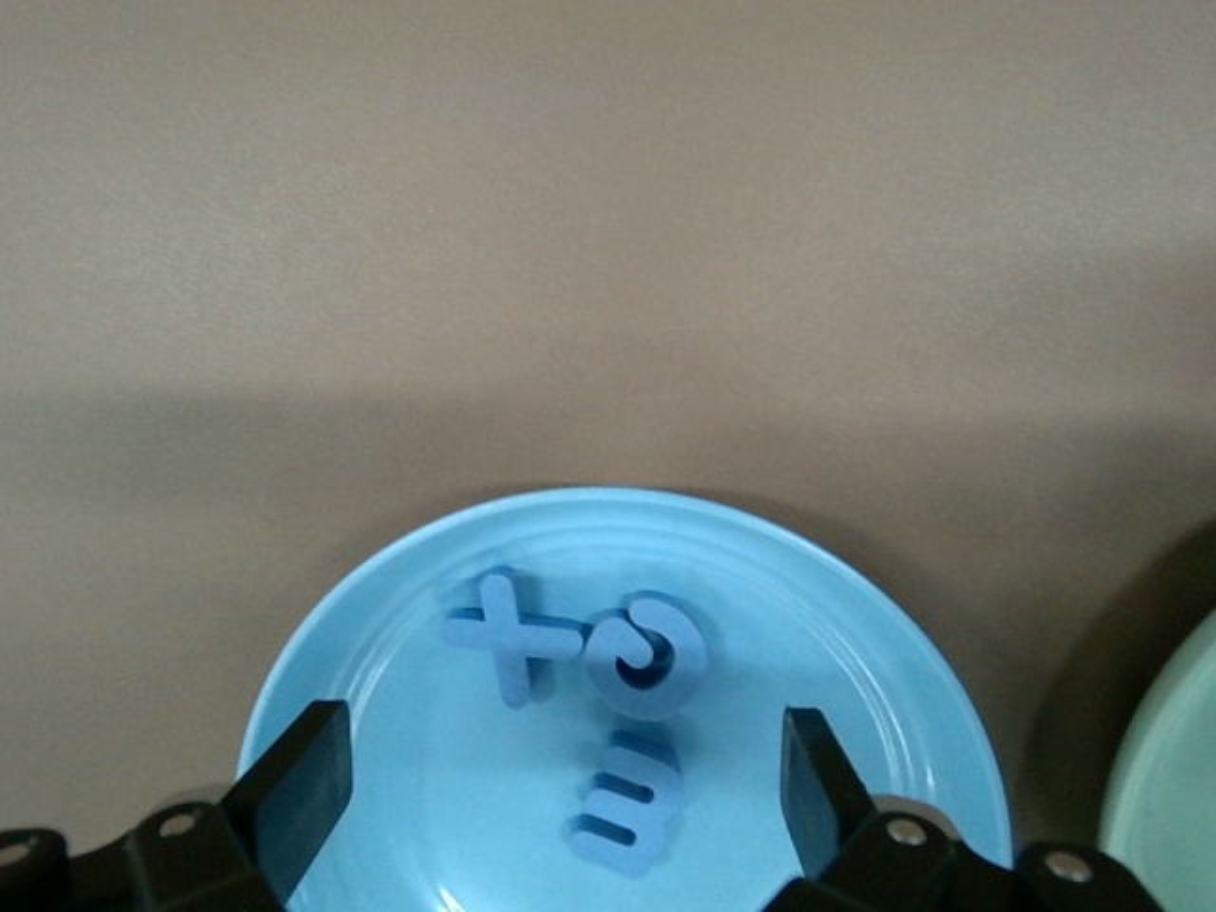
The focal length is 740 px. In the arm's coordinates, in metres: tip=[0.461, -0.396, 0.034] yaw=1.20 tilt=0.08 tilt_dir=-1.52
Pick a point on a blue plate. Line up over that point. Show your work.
Blue plate: pixel (470, 783)
Spot straight below the gripper: (585, 677)
Error right in the image ≈ -0.034 m
Error up in the image ≈ -0.033 m
Image right, in the arm's axes = (cos(yaw), sin(yaw)) = (cos(1.20), sin(1.20)) = (0.362, 0.932)
Image up, in the arm's axes = (-sin(yaw), cos(yaw)) = (-0.932, 0.362)
Move = error right × image right + error up × image up = -0.034 × (0.362, 0.932) + (-0.033) × (-0.932, 0.362) = (0.018, -0.044) m
Target = tip + move = (0.461, -0.396) + (0.018, -0.044) = (0.479, -0.440) m
Distance to move = √(0.018² + (-0.044)²) = 0.048 m
Lined up to begin with (within 0.02 m)? 0.048 ≥ 0.02, so no
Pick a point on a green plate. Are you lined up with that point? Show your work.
Green plate: pixel (1159, 816)
Spot straight below the gripper: (585, 677)
Error right in the image ≈ 0.145 m
Error up in the image ≈ -0.031 m
Image right, in the arm's axes = (cos(yaw), sin(yaw)) = (cos(1.20), sin(1.20)) = (0.362, 0.932)
Image up, in the arm's axes = (-sin(yaw), cos(yaw)) = (-0.932, 0.362)
Move = error right × image right + error up × image up = 0.145 × (0.362, 0.932) + (-0.031) × (-0.932, 0.362) = (0.081, 0.124) m
Target = tip + move = (0.461, -0.396) + (0.081, 0.124) = (0.542, -0.272) m
Distance to move = √(0.081² + 0.124²) = 0.148 m
Lined up (within 0.02 m)? 0.148 ≥ 0.02, so no
